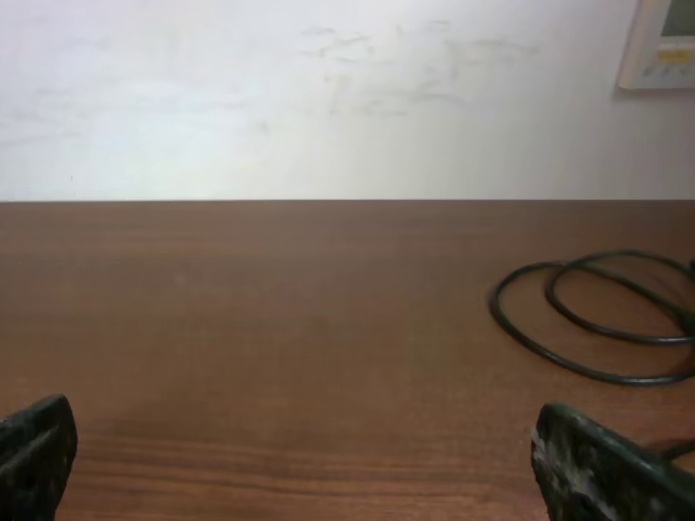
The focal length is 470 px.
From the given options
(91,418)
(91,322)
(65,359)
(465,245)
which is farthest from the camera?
(465,245)

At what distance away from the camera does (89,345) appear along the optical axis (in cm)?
36.6

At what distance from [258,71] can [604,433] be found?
0.548m

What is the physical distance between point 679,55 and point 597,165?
0.452 feet

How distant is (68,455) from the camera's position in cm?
8.9

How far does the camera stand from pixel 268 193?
621mm

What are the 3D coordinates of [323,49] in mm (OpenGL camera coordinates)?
(-28, 242, -536)

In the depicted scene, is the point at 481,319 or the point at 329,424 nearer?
the point at 329,424

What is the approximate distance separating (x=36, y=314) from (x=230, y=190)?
0.947 ft

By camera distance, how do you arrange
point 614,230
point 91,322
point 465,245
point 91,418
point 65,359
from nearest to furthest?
1. point 91,418
2. point 65,359
3. point 91,322
4. point 465,245
5. point 614,230

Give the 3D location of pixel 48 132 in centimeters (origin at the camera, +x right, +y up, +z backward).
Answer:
(-38.5, 16.5, -57.1)

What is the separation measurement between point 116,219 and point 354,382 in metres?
0.402

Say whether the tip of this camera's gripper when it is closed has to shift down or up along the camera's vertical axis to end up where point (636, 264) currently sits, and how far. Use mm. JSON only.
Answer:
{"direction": "up", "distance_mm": 31}

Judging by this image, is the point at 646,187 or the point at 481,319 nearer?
the point at 481,319

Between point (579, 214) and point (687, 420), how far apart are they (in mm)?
323

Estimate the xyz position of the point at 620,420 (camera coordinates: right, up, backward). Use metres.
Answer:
(0.175, -0.103, -0.317)

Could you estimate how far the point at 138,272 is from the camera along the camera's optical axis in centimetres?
46.3

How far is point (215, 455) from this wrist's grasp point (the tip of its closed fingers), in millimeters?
218

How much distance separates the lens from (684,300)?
43.9 centimetres

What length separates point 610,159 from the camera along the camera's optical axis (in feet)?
2.002

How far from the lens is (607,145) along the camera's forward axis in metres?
0.602

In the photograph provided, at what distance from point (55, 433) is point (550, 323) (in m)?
0.394

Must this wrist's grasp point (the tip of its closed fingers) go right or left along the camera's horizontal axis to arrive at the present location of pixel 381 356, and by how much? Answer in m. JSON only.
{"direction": "right", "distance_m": 0.033}

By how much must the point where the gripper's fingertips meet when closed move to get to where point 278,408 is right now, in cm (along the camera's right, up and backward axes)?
(-3.9, -6.6, -22.1)

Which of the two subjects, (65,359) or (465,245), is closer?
(65,359)

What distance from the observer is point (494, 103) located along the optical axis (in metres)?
0.572

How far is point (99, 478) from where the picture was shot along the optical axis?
0.264 m
